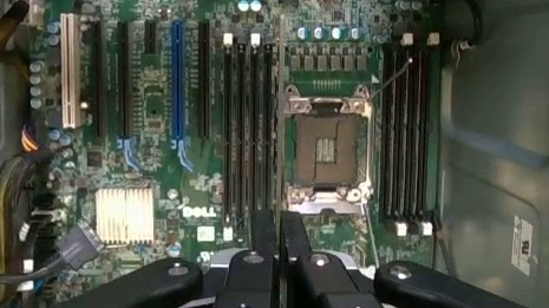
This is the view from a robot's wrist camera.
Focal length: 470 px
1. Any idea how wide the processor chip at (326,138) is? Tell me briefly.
I'd estimate 1.9in.
